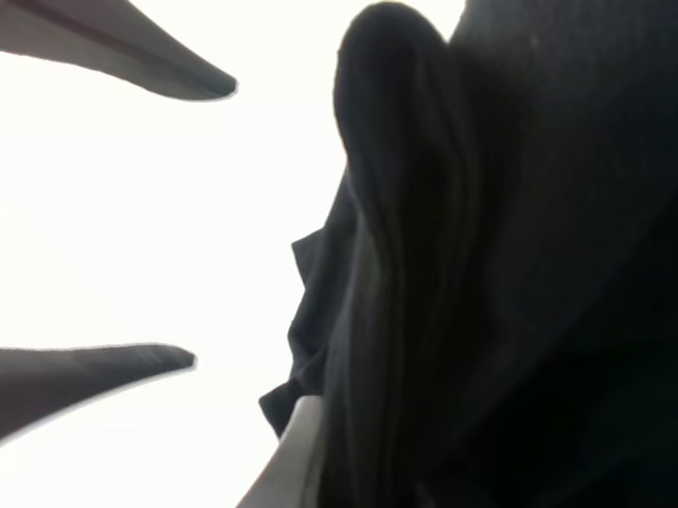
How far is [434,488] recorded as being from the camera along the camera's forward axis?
8.6 cm

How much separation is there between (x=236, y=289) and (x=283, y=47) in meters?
0.094

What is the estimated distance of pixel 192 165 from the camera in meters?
0.262

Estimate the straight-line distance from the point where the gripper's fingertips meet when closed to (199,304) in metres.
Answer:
0.153

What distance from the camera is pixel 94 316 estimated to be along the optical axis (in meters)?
0.283

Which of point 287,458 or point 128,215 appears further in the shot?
point 128,215

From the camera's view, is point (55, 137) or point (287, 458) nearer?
point (287, 458)

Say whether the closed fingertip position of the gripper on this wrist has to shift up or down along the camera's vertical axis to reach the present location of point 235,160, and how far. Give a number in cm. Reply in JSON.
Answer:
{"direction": "up", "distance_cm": 6.7}

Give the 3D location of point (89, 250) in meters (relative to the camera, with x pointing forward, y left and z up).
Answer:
(0.285, 0.110, 0.002)

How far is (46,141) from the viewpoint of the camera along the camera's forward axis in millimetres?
296

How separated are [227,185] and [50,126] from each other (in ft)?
0.332

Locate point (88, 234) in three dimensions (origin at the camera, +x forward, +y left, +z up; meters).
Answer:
(0.285, 0.111, 0.009)

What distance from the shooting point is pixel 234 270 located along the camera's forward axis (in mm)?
253

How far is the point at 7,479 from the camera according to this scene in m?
0.306

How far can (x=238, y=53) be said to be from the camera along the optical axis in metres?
0.251

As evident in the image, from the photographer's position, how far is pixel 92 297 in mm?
283

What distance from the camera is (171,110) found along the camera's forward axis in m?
0.266

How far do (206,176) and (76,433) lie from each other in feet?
0.429

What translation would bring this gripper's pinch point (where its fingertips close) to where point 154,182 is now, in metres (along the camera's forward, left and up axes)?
(0.150, 0.080, 0.060)

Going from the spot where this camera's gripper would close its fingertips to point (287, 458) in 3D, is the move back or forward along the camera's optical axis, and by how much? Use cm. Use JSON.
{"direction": "back", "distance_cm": 2.7}

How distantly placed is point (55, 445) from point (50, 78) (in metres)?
0.166

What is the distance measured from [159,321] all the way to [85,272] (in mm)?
45

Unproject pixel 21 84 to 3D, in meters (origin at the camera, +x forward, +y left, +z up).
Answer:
(0.303, 0.149, 0.080)

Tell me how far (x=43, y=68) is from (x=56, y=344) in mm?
126
